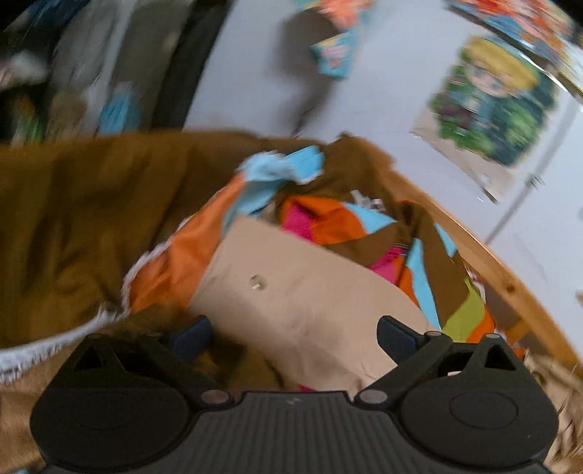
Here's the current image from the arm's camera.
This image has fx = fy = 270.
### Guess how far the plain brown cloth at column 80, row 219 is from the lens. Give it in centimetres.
around 13.4 centimetres

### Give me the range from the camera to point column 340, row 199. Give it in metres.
around 0.341 metres

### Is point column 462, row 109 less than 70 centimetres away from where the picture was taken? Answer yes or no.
yes

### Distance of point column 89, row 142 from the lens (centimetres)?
around 12.0 centimetres

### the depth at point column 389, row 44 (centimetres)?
around 49.2 centimetres

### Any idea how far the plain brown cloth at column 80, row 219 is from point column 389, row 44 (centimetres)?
around 71.6 centimetres

